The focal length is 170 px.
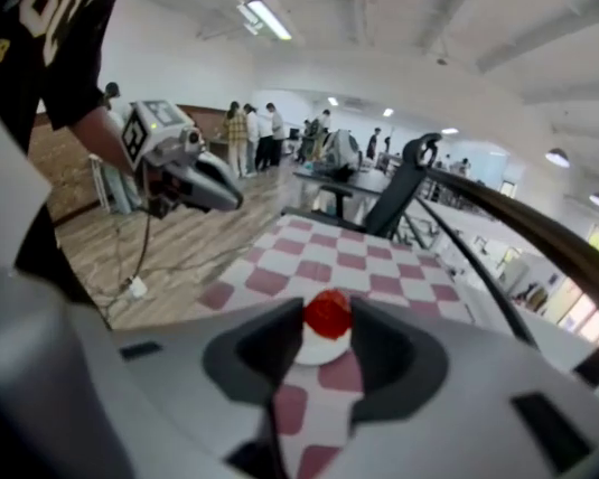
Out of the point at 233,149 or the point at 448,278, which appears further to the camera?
the point at 233,149

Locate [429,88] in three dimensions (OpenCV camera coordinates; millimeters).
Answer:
(2904, -3430, 2259)

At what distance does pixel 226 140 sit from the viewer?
12.160 ft

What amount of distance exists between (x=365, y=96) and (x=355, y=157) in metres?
3.235

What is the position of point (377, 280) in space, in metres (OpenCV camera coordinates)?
(0.197, 0.109, 0.402)

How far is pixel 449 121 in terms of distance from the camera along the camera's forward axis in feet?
8.134

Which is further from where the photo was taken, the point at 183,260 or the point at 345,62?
the point at 345,62

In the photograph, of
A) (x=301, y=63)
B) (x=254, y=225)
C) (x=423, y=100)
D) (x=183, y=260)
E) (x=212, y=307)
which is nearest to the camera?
(x=212, y=307)

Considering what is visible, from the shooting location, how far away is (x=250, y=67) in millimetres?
3303

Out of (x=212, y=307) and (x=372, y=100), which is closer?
(x=212, y=307)

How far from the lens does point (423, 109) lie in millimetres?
2609

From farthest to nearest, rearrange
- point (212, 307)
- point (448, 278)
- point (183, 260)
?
point (183, 260) > point (448, 278) > point (212, 307)

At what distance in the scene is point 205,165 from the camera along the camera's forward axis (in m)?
0.231

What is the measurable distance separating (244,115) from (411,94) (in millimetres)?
3892

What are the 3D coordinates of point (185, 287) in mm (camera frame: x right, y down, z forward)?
(-933, 401, 1274)

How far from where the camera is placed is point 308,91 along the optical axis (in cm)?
342.9

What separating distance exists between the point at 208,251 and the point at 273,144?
3.643 m

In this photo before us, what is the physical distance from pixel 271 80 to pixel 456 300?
5712mm

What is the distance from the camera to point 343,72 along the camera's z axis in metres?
2.807

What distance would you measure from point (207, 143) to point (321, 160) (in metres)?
3.577

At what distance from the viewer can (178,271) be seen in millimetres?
1388

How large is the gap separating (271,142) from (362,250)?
4444mm

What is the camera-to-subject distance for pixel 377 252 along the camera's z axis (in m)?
0.496
